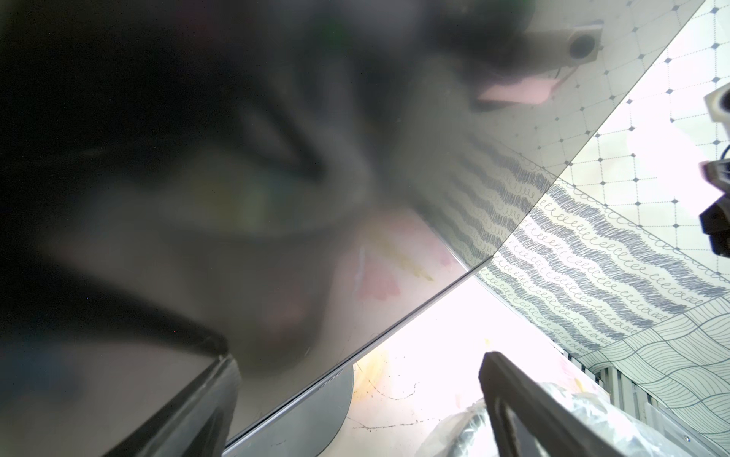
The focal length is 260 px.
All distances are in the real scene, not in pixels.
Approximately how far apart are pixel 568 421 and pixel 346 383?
0.359m

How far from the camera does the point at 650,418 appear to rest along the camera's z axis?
502 mm

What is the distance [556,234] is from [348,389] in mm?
497

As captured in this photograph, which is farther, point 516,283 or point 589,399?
point 516,283

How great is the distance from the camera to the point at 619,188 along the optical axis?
0.443 metres

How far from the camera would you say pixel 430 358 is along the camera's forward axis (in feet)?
1.431

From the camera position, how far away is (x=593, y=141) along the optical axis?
44.2 centimetres

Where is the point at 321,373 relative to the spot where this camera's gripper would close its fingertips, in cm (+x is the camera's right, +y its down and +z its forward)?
(-3.1, 6.1, 10.7)

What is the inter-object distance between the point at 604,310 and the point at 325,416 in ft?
1.923

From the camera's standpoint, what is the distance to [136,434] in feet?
0.202

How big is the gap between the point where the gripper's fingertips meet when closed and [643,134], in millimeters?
569

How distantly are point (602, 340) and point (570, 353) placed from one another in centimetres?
8.0

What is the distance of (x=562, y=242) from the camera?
53.0 centimetres

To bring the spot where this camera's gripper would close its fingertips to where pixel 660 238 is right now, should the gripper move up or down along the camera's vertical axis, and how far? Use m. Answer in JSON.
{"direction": "up", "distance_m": 0.025}

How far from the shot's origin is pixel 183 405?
70mm

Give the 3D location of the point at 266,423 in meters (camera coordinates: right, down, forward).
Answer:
(-0.065, 0.129, 0.176)

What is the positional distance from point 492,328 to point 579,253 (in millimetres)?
227

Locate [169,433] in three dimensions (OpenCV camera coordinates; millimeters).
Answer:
(-47, 49, 63)

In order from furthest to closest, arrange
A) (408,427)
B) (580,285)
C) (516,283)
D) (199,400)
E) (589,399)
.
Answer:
(516,283)
(580,285)
(408,427)
(589,399)
(199,400)

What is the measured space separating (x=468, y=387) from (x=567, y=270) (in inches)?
12.98

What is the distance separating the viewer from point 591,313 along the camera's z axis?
1.792 feet

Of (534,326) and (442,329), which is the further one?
(534,326)

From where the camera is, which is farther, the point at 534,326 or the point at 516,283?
the point at 516,283

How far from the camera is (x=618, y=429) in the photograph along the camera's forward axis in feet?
0.531

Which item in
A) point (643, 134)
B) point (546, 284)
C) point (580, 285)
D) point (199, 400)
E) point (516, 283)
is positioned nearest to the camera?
point (199, 400)

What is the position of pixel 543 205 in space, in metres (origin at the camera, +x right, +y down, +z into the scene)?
(0.378, -0.033, 0.527)

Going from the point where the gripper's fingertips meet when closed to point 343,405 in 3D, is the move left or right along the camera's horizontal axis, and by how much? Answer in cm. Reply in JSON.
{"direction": "left", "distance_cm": 2.4}
